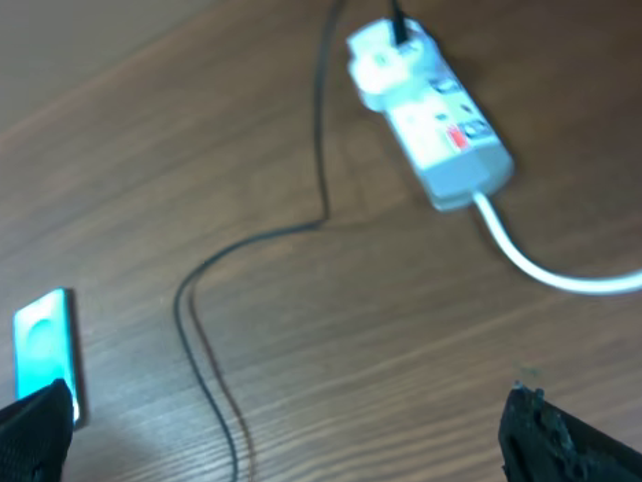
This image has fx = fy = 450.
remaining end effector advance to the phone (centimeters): 31
